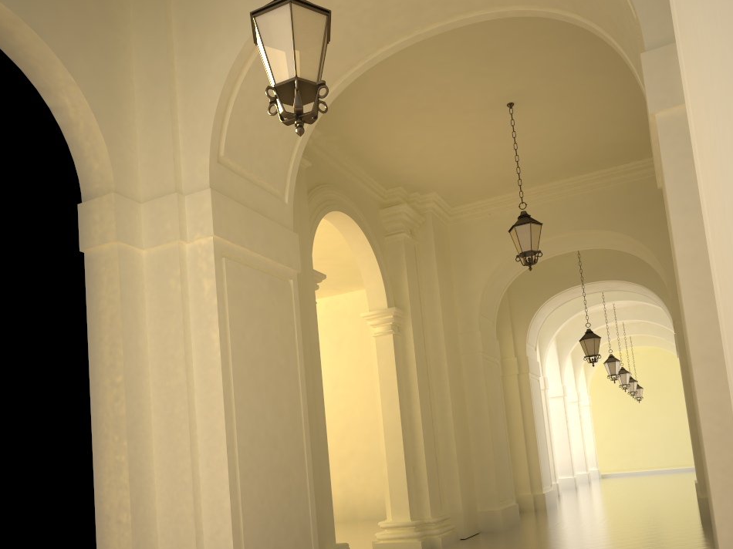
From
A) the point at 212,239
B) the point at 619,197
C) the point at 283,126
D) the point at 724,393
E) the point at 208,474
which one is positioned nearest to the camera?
the point at 724,393

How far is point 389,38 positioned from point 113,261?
344 cm

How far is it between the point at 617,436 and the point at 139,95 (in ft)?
116

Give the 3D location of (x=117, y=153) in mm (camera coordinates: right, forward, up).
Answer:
(-2193, 6260, 1047)

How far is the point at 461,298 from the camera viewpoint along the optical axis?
13.9 metres

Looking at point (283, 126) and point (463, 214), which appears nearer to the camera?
point (283, 126)

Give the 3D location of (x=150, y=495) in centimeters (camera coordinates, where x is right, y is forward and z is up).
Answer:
(-185, 557, -187)

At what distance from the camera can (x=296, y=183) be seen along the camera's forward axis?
30.8 ft

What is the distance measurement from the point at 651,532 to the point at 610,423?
28.1 m

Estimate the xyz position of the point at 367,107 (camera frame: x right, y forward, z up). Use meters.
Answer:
(0.02, 10.27, 2.36)

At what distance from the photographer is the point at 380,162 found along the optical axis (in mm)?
11986

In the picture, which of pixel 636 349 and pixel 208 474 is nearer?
pixel 208 474

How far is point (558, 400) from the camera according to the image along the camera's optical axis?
2562 centimetres

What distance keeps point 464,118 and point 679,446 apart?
3079 centimetres

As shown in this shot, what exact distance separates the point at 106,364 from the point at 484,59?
6.31 meters

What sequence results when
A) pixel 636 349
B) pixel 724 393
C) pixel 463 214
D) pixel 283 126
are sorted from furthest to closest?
1. pixel 636 349
2. pixel 463 214
3. pixel 283 126
4. pixel 724 393

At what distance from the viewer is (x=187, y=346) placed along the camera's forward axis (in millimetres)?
5851

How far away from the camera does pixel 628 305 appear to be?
82.6 feet

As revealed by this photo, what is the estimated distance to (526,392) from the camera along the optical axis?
17338 mm

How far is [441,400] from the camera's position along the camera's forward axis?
1259 centimetres

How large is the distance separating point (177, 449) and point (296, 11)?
357 centimetres

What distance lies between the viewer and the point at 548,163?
41.5 feet

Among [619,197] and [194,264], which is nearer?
[194,264]
